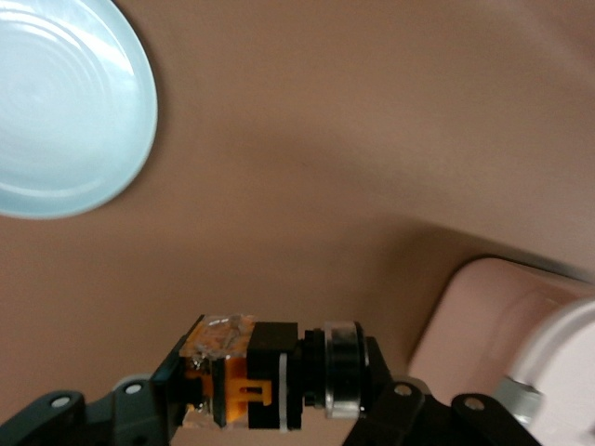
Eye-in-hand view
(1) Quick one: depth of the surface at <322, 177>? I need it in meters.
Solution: 0.343 meters
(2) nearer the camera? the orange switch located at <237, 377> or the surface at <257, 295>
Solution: The orange switch located at <237, 377>
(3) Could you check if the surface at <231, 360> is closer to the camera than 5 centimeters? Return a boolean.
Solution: False
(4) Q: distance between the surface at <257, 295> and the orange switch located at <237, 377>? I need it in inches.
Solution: 9.8 inches
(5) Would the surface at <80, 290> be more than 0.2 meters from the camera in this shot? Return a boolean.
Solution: True
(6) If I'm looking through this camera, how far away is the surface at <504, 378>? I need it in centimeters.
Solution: 29.2 centimeters
